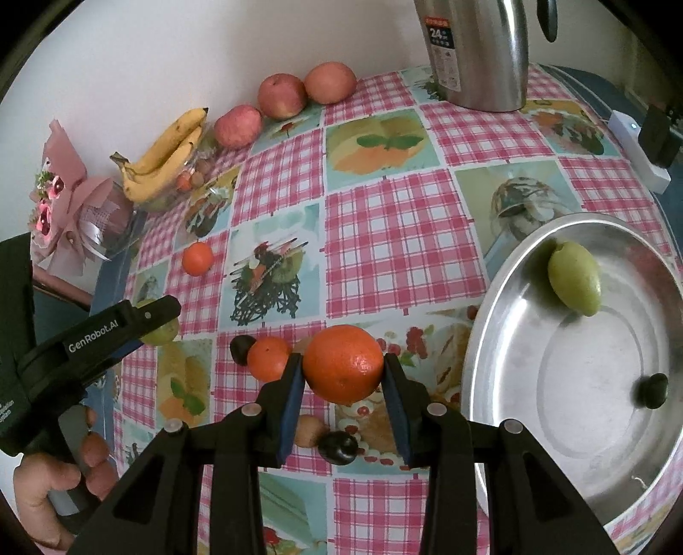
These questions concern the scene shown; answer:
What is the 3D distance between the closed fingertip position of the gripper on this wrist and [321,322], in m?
0.07

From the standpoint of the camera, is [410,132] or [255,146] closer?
[410,132]

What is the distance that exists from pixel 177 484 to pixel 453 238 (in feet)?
0.67

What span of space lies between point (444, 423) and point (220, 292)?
0.805ft

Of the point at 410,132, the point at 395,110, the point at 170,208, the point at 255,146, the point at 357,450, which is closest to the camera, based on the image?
the point at 357,450

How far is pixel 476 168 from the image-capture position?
7.47 inches

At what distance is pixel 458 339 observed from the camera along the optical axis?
0.16 metres

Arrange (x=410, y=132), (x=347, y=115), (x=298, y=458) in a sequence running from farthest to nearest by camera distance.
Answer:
(x=347, y=115) → (x=410, y=132) → (x=298, y=458)

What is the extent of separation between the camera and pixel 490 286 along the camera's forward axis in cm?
13.2

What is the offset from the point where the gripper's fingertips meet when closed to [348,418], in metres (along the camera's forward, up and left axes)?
(0.039, -0.050, -0.004)

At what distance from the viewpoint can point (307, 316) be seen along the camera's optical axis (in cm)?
20.5

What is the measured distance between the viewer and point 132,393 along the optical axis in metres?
0.27

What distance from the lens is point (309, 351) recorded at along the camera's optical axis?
4.21 inches

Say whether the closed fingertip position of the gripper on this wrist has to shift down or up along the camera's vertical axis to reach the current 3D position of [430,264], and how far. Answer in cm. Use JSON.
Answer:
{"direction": "up", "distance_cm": 5.8}

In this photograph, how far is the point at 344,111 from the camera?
0.916 ft

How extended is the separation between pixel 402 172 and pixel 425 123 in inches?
3.16

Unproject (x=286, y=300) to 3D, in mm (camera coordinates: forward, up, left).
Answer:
(217, -5, 45)

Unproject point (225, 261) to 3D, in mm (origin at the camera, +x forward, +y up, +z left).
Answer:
(263, 35, 124)

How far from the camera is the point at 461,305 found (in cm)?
16.4

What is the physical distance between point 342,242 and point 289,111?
9.81 inches

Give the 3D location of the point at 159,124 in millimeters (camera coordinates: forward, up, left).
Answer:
(321, 313, 334)

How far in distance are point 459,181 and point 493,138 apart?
2.91 inches

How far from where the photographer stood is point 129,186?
318mm

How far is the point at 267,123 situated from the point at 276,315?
1.074 ft

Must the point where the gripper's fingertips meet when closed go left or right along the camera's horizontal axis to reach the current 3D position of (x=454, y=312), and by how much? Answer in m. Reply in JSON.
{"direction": "right", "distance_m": 0.076}

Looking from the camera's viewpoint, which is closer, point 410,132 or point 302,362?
point 302,362

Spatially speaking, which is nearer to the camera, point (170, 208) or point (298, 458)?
point (298, 458)
